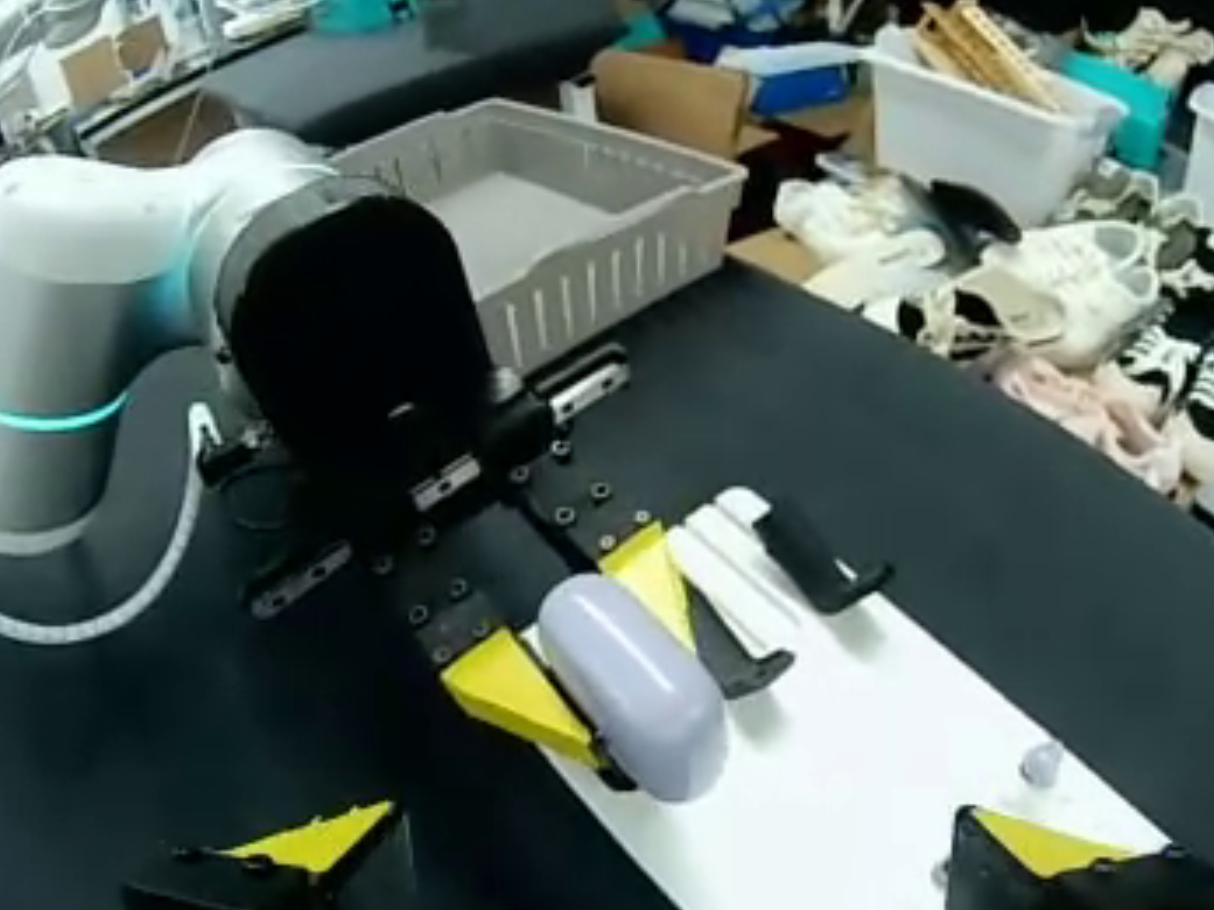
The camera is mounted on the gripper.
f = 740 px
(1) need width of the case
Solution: 0.026 metres
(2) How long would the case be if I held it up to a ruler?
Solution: 0.053 metres
